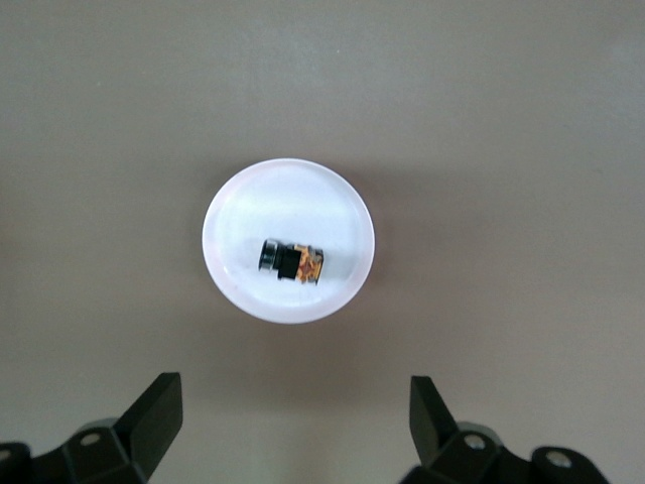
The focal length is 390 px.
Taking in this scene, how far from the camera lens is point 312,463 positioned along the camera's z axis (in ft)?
1.73

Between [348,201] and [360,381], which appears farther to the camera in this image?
[360,381]

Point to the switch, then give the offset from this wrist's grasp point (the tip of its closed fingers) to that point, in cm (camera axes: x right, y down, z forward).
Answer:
[290, 260], offset (-2.5, -4.2, 25.1)

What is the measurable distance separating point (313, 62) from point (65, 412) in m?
0.53

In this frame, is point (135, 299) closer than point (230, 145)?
No

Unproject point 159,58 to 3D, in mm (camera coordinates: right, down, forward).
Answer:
(-163, -182, 381)

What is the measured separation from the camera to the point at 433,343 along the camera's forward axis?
47.7 centimetres

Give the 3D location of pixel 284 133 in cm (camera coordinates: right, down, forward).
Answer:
(-4.2, -11.4, 40.3)

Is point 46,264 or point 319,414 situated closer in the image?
point 46,264

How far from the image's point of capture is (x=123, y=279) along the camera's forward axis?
0.45m

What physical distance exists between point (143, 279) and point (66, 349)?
141 millimetres

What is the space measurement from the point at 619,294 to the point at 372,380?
1.031ft

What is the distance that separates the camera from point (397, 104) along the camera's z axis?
39.6cm

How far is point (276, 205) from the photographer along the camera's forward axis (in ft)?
1.39

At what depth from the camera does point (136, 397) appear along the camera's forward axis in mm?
494

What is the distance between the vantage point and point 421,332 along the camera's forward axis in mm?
472

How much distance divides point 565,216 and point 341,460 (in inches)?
16.50

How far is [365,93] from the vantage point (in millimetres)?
393
